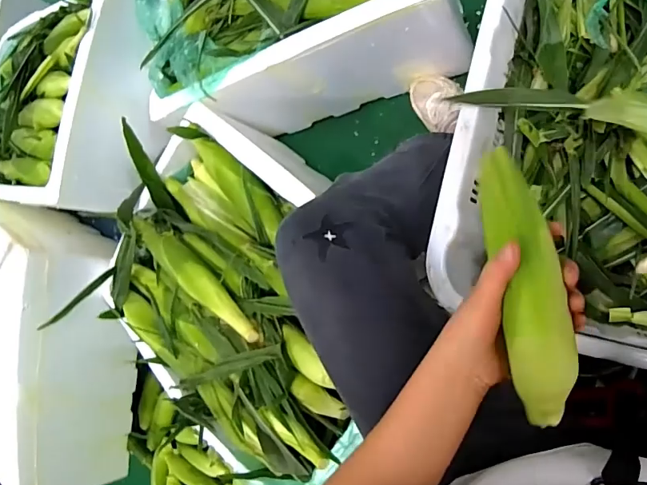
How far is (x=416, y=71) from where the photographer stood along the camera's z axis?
0.892 meters

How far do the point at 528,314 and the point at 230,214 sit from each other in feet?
1.882

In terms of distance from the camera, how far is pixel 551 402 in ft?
1.149

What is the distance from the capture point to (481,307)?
1.176 feet

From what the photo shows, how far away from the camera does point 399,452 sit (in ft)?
1.216

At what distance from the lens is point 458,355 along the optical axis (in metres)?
0.374

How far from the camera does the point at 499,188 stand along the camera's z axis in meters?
0.361

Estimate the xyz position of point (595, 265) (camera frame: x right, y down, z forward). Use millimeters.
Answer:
(355, 37, 577)

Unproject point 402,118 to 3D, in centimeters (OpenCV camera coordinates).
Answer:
(16.5, -26.4, 101.0)

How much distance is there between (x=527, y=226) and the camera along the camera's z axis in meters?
0.346

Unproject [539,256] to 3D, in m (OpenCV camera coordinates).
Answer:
(0.160, 0.012, 0.343)

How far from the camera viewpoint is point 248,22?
80.0cm

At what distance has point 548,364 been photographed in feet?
1.132
